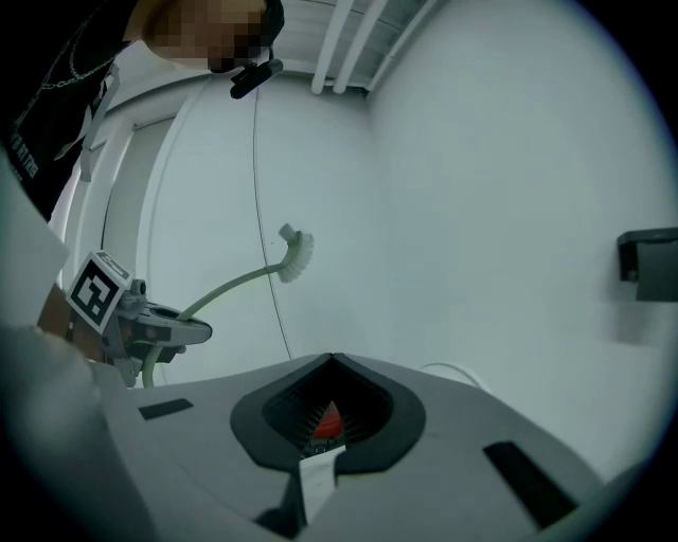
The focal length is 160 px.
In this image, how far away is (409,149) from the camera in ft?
2.317

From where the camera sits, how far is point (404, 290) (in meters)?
0.859

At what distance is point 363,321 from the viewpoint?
913 millimetres

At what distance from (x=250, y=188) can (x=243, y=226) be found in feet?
0.702

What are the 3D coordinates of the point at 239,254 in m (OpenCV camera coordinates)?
(-0.480, -0.106, 0.723)

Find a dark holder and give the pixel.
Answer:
(647, 265)

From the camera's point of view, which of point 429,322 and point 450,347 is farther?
point 429,322

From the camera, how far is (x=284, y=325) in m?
0.778

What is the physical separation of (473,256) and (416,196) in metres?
0.420

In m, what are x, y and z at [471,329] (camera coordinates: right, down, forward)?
(0.517, 0.206, 0.487)

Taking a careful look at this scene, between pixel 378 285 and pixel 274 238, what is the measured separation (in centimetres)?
64.4

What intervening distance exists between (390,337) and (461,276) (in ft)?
1.966

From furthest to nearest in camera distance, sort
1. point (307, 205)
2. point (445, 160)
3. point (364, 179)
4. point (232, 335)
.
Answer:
1. point (364, 179)
2. point (307, 205)
3. point (232, 335)
4. point (445, 160)

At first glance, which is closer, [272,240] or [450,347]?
[450,347]

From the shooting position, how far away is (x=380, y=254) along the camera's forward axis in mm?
957

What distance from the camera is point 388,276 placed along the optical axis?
0.970 m

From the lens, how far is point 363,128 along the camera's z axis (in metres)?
0.954

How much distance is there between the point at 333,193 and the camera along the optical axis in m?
0.876
